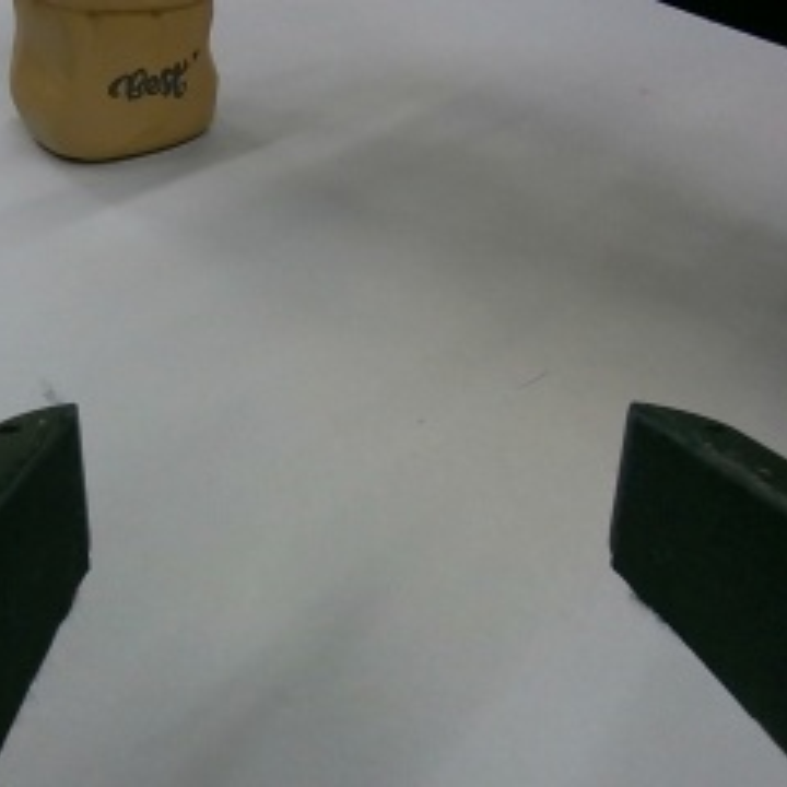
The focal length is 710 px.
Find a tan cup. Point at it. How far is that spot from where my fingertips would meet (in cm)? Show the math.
Where the fingertips would meet: pixel (355, 441), depth ≈ 11.4 cm
Tan cup: pixel (113, 73), depth ≈ 26.3 cm
Ahead = object depth - fingertip depth = 26.3 - 11.4 = 14.9 cm
Right of the fingertips ≈ -7.7 cm
Down from the fingertips ≈ -12.7 cm
Straight-line distance = √(ahead² + right² + down²) = √(14.9² + (-7.7)² + (-12.7)²) = 21.0 cm
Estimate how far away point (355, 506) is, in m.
0.191
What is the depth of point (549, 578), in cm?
18.2
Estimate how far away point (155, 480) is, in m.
0.190
